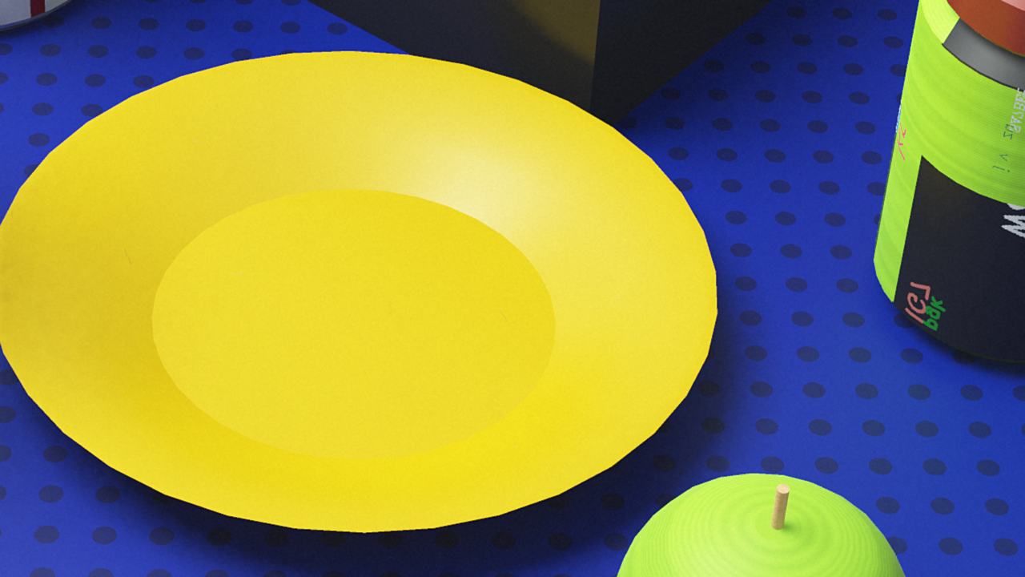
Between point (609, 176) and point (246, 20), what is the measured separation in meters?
0.122

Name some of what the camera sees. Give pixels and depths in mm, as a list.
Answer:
- plate (354,291): 706 mm

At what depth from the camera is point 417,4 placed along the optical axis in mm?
771

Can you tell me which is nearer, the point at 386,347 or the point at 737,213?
the point at 386,347

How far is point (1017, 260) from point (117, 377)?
20.4 cm

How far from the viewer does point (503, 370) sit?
2.260ft

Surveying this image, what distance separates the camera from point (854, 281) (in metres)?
0.726

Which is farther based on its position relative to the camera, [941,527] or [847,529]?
[941,527]

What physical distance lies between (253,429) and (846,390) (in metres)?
0.138

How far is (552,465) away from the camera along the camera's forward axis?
0.650 m

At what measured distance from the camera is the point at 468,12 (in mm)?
761

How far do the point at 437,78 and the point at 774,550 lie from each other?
20.9 cm

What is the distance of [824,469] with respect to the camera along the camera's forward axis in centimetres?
67.7

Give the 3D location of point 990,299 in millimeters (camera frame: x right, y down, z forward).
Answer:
(110, 2, 689)

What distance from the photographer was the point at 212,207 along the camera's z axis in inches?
28.49

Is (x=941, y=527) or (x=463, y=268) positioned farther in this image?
(x=463, y=268)

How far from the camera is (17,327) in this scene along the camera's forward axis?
669 millimetres

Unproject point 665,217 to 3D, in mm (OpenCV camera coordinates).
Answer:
(36, -17, 713)
